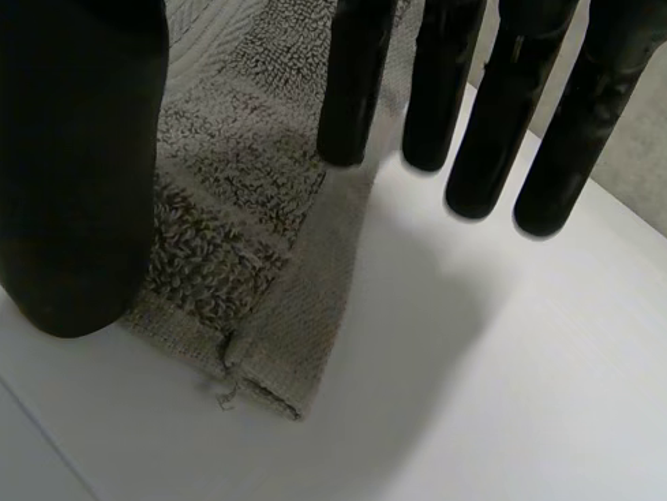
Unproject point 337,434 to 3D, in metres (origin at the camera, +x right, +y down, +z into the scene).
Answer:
(0.002, 0.076, 0.220)

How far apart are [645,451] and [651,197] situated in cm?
29.9

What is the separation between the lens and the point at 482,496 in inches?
9.00

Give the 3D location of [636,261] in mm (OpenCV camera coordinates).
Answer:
(251, 9, 430)

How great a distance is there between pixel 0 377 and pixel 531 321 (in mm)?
268

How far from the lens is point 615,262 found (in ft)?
1.352

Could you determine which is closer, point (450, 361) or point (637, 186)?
point (450, 361)

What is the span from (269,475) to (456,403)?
0.331 feet

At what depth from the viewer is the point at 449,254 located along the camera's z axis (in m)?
0.326

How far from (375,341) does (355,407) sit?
0.125 feet

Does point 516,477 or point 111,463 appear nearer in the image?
point 111,463

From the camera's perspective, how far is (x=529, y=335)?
30.9 cm

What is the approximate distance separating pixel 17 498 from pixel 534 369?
24.4 cm

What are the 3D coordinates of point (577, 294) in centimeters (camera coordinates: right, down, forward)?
(16.7, 3.0, 35.9)

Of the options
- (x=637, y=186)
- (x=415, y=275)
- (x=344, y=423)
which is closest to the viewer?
(x=344, y=423)

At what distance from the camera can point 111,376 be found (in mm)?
200

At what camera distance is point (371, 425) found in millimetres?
229

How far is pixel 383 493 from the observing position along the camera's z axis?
0.211m

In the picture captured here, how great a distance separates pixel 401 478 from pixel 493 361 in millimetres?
93

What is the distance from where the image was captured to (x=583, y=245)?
16.12 inches

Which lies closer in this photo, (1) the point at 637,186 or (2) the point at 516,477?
(2) the point at 516,477

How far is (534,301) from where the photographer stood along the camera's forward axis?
33.2cm

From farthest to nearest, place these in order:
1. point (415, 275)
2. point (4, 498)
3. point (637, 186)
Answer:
1. point (637, 186)
2. point (415, 275)
3. point (4, 498)
